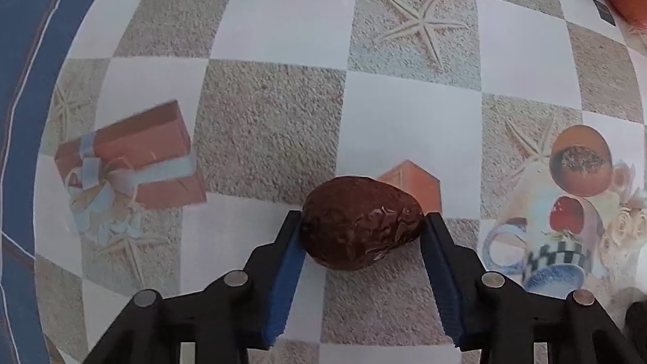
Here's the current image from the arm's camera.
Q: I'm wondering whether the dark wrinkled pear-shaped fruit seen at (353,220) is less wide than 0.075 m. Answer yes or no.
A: Yes.
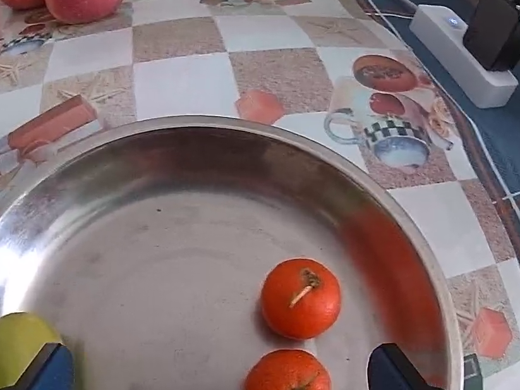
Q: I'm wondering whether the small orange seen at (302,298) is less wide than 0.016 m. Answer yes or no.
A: No.
